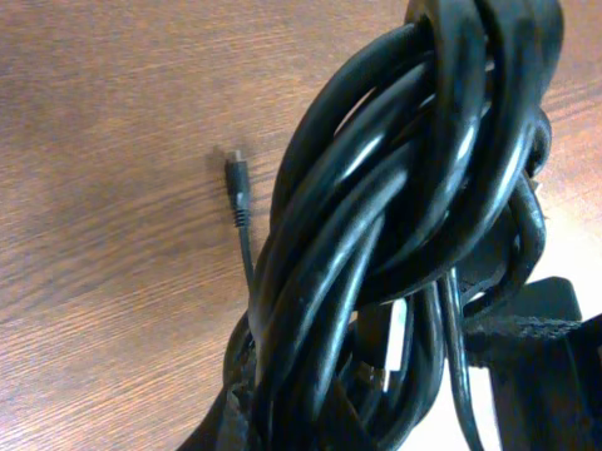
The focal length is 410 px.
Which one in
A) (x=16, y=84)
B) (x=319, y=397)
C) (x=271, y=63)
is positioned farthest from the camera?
(x=271, y=63)

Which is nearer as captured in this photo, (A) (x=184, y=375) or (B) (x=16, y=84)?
(B) (x=16, y=84)

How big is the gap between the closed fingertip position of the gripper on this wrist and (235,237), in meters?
0.163

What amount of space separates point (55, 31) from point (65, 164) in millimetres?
69

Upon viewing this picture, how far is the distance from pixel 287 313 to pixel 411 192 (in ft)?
0.107

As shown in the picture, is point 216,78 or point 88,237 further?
point 216,78

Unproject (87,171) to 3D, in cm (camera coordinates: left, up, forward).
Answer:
(11.6, 2.9, 21.7)

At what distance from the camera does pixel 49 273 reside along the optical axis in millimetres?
213

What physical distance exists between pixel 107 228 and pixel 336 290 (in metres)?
0.187

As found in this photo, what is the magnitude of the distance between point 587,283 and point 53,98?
455 mm

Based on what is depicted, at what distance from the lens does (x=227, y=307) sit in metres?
0.252

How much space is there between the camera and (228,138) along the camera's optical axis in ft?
0.808

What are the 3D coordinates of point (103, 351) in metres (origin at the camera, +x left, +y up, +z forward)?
(0.111, -0.071, 0.225)

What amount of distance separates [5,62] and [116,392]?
0.185 metres

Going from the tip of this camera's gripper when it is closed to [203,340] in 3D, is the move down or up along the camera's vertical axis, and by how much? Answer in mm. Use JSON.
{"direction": "down", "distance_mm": 36}

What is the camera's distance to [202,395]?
24.9 centimetres

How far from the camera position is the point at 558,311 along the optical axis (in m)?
0.169

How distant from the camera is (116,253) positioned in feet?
0.738

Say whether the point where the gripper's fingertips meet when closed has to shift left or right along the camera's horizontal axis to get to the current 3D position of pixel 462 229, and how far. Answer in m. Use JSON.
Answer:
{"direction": "right", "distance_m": 0.033}

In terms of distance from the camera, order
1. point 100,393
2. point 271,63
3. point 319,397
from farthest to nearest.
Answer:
point 271,63
point 100,393
point 319,397

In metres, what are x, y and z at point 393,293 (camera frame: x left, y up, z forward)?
(-0.019, -0.014, 0.084)

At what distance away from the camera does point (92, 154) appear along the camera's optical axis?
0.218 metres

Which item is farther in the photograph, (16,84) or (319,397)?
(16,84)

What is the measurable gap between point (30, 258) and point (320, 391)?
7.91 inches

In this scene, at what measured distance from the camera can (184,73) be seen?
0.769 feet

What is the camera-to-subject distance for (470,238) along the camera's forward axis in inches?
3.05

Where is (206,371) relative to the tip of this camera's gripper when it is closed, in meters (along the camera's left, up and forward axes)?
(0.056, -0.056, 0.154)
